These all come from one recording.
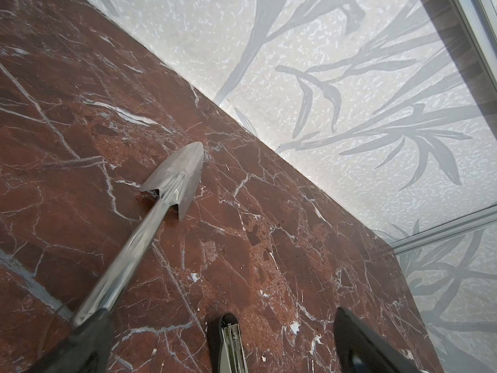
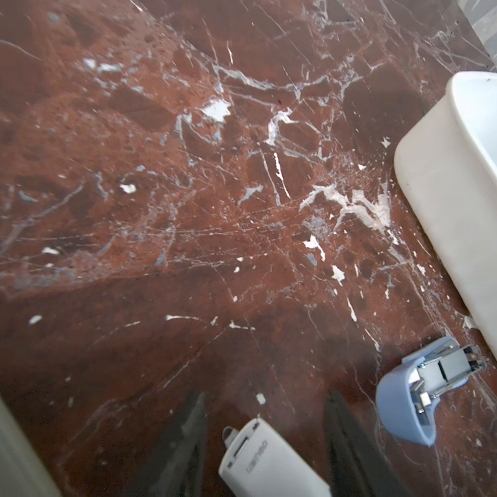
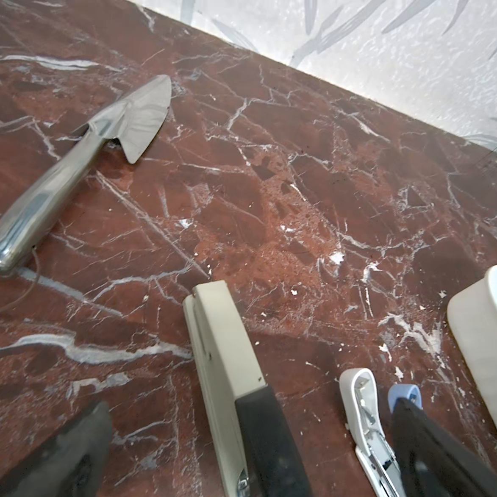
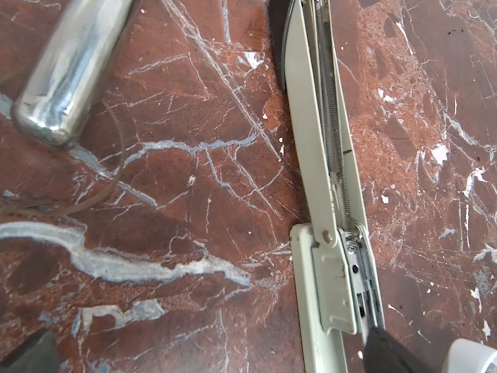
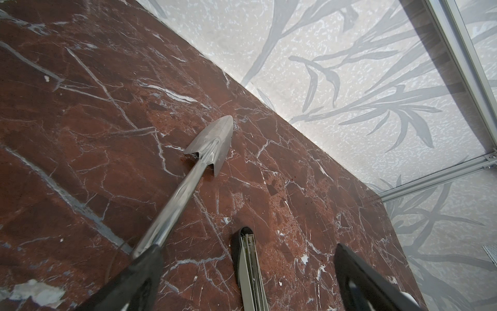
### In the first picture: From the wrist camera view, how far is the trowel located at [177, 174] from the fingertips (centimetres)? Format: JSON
{"answer_cm": 21.5}

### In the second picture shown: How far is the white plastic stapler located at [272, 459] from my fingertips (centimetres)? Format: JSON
{"answer_cm": 3.6}

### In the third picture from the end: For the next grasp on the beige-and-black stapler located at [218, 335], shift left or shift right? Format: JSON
{"answer": "left"}

